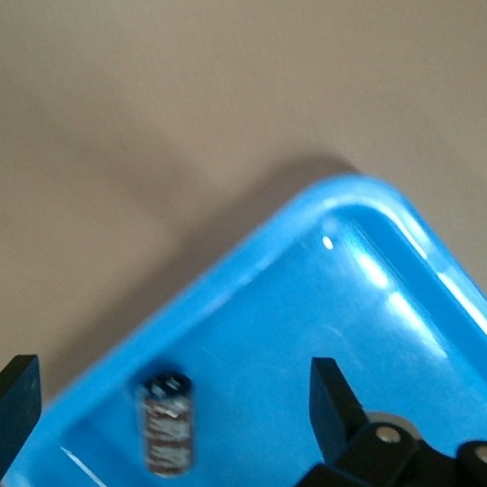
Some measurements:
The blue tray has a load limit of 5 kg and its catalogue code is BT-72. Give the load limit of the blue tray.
5 kg
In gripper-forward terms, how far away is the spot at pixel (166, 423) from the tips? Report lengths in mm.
It's 64 millimetres.
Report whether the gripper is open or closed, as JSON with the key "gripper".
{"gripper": "open"}
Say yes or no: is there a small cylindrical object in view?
Yes, there is a small cylindrical object in view.
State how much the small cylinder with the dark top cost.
Can't tell from the photo.
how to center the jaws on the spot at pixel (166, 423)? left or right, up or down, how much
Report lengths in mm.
Go 9 millimetres to the left and 53 millimetres down.
